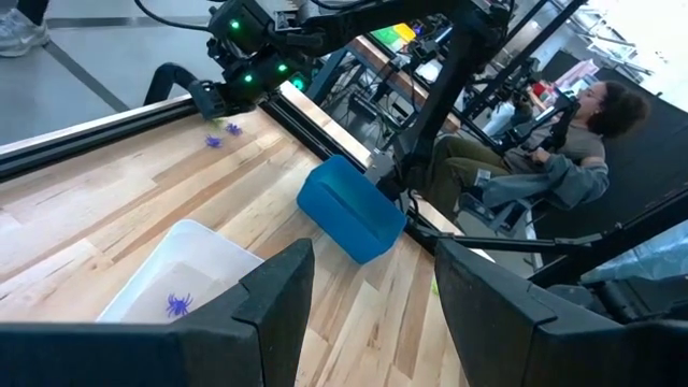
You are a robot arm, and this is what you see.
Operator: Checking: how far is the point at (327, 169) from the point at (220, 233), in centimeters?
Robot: 23.9 centimeters
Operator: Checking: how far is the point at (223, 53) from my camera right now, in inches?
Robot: 20.5 inches
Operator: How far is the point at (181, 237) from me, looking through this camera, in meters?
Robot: 0.388 meters
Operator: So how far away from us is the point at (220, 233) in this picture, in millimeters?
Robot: 479 millimeters
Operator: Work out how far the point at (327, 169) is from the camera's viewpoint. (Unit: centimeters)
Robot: 64.6 centimeters
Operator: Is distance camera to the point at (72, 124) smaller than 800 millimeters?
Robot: no
